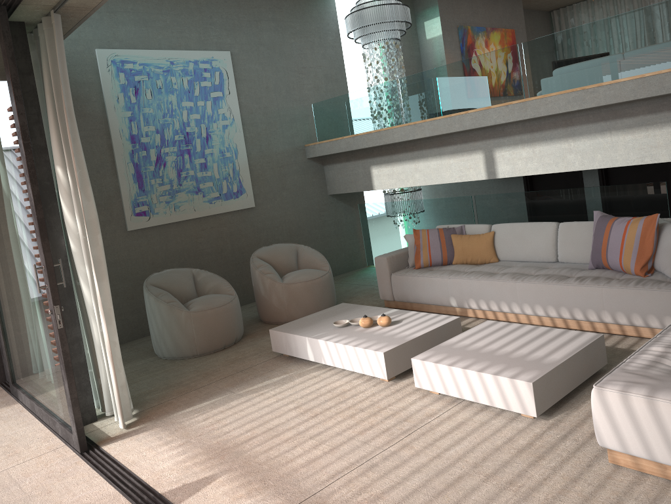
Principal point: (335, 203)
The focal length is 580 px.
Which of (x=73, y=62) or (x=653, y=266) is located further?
(x=73, y=62)

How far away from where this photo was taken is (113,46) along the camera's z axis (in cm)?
658

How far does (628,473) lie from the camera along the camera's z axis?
2.67 m

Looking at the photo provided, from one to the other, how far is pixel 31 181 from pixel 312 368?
2524mm

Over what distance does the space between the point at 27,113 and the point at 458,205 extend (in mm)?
5058

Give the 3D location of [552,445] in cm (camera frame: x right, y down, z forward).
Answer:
(113, 126, 302)

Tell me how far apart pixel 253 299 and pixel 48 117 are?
405 centimetres

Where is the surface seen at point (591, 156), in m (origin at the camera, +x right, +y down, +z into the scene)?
(2.45, -0.45, 5.53)

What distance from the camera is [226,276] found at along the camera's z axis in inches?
290

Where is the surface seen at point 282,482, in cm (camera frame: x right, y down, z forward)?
(-28, 147, 306)

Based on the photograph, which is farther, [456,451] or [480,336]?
[480,336]

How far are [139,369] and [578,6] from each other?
11630 mm

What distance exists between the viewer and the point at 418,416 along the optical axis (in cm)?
358

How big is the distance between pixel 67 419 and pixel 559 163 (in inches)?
191

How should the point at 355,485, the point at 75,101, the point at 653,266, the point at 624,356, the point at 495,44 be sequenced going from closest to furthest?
the point at 355,485 → the point at 624,356 → the point at 653,266 → the point at 75,101 → the point at 495,44

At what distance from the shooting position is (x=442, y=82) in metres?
6.59

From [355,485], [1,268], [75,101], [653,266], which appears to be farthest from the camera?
[75,101]

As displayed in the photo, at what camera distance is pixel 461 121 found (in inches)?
245

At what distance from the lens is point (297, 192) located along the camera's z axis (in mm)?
8169

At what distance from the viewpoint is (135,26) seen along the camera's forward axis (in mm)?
6760

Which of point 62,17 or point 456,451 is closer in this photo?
point 456,451

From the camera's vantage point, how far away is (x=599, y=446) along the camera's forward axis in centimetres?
294

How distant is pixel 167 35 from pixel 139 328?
3.49 meters
